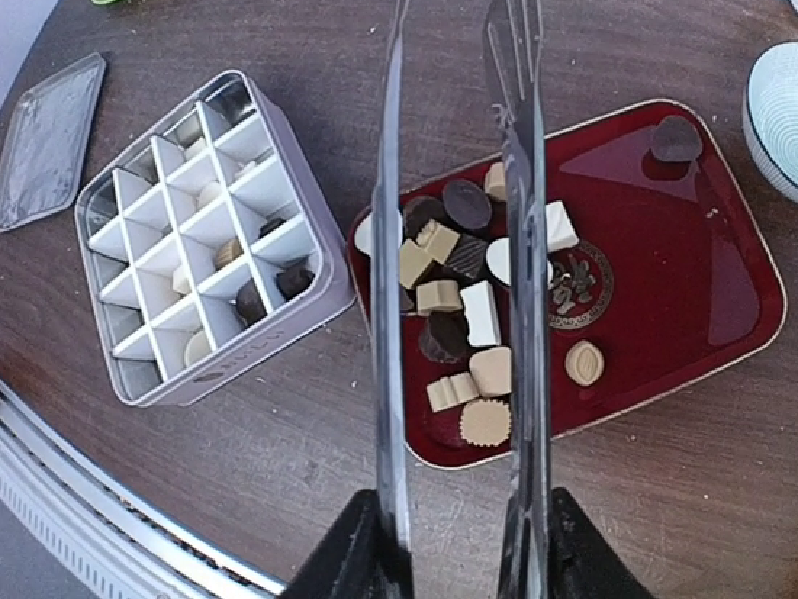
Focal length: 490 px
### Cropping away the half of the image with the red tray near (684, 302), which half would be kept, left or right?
left

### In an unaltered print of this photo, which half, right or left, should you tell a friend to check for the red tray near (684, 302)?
right

